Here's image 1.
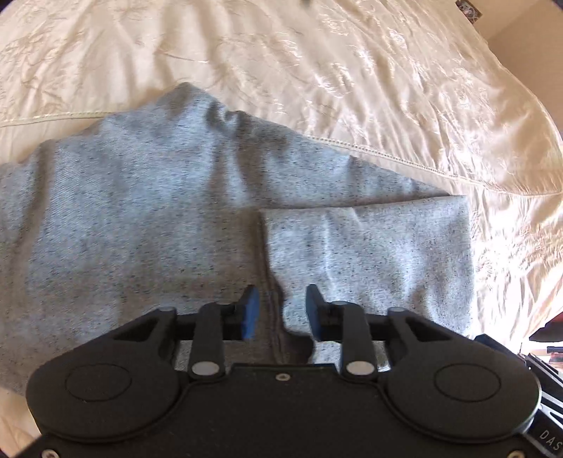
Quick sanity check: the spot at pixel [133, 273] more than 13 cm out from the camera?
Yes.
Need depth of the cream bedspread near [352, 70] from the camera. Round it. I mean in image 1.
Roughly 30 cm.
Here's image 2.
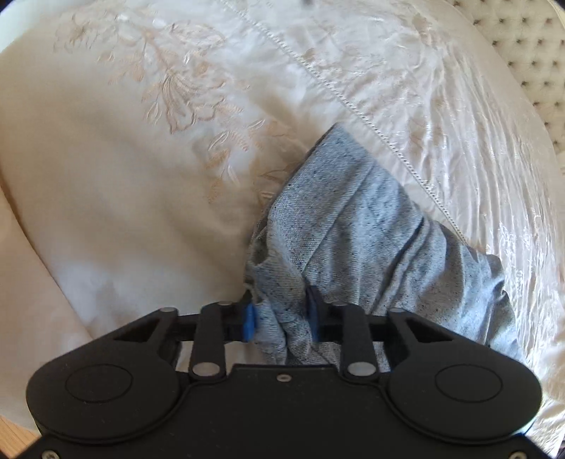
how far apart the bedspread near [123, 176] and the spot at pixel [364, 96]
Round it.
Roughly 27 cm.
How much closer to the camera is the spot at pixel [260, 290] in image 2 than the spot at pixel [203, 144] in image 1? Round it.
5 cm.
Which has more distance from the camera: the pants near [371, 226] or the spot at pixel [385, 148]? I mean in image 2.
The spot at pixel [385, 148].
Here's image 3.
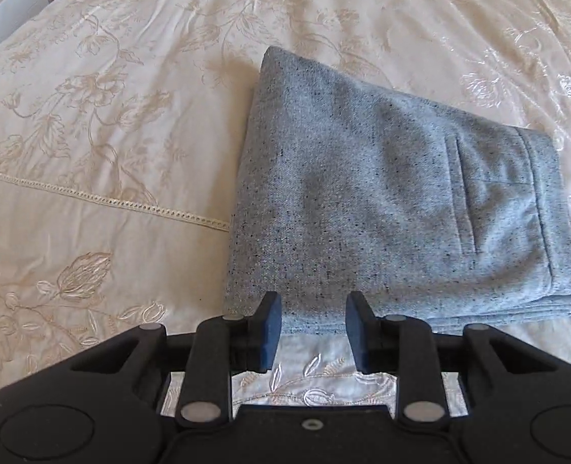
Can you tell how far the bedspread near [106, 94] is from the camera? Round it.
Roughly 37 cm.
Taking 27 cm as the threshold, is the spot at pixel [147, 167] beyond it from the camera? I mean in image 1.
No.
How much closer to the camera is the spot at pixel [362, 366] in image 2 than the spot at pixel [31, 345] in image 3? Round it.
20 cm.
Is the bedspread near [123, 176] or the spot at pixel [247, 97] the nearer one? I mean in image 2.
The bedspread near [123, 176].
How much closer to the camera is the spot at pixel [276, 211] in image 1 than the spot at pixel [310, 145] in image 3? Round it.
10 cm.
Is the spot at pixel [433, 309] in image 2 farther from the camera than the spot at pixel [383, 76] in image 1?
No.
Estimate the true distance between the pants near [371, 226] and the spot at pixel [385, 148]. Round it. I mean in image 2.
Roughly 13 cm.
